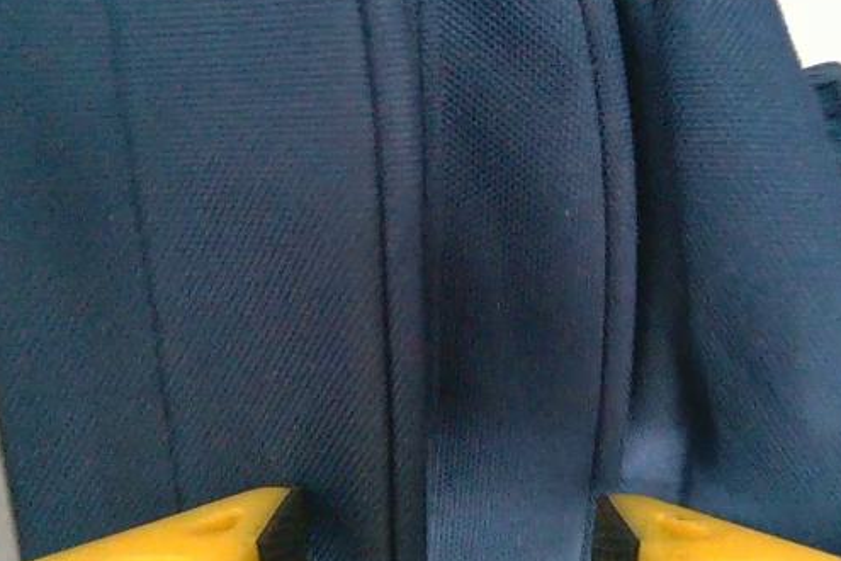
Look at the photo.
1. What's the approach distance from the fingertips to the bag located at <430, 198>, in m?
0.017m.
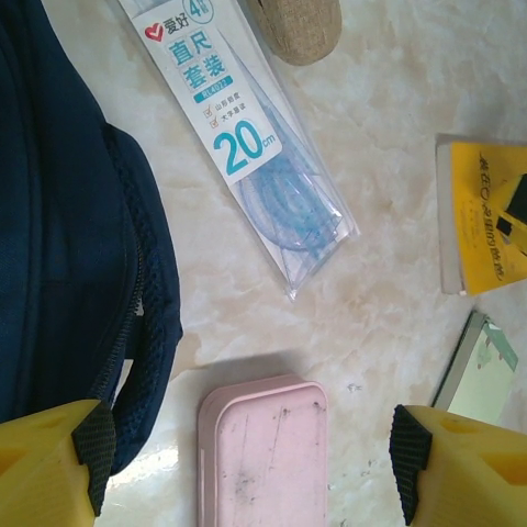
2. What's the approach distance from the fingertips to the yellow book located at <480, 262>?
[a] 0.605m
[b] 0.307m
b
